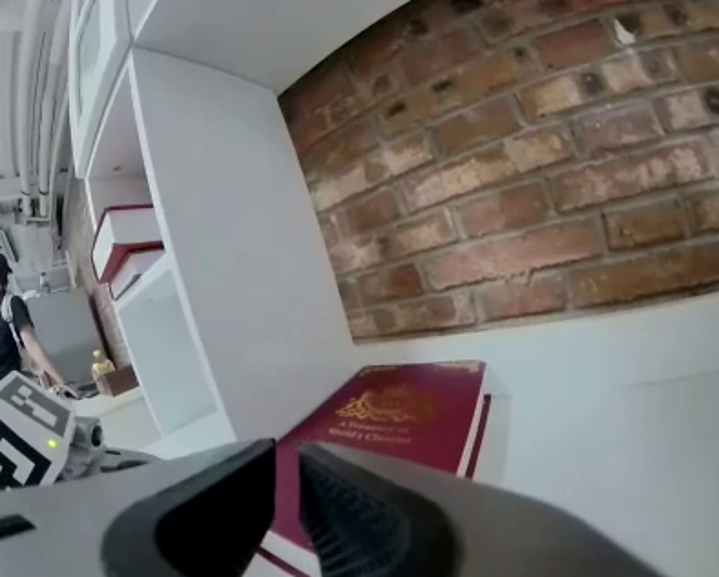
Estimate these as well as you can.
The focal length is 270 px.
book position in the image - (398, 413)
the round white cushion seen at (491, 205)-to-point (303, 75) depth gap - not in frame
